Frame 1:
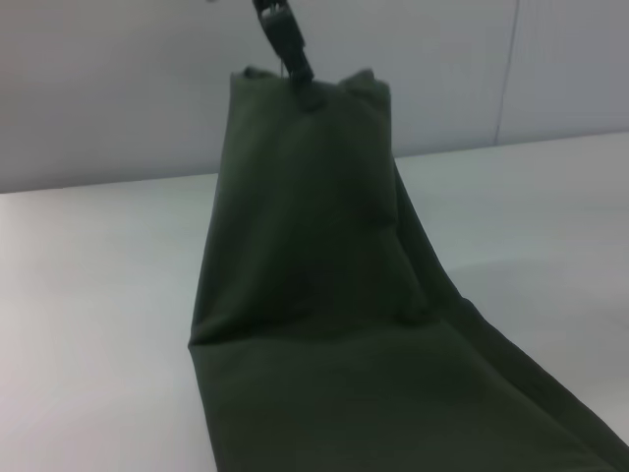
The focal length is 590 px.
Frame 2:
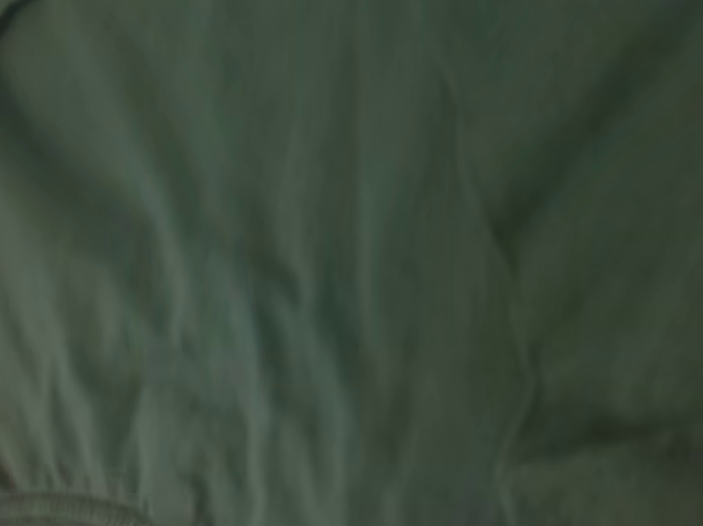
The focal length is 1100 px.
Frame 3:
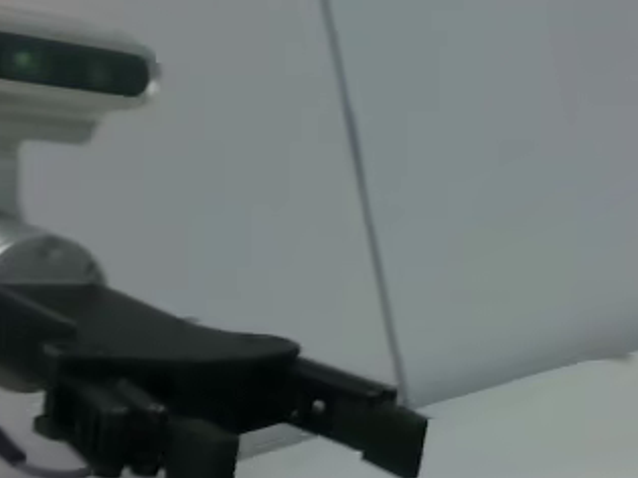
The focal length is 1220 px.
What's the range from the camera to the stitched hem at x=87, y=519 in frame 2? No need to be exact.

about 31 cm

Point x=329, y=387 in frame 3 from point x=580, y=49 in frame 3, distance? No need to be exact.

about 49 cm

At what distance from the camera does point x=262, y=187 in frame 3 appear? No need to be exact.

about 83 cm

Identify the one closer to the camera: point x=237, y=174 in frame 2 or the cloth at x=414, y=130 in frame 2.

the cloth at x=414, y=130 in frame 2

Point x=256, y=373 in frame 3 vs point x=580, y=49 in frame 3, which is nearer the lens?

point x=256, y=373 in frame 3

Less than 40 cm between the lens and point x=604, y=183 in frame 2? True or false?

true

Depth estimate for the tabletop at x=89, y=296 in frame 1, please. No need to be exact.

about 57 cm

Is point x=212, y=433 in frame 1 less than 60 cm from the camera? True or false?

true

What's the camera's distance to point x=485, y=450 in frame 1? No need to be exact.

about 38 cm

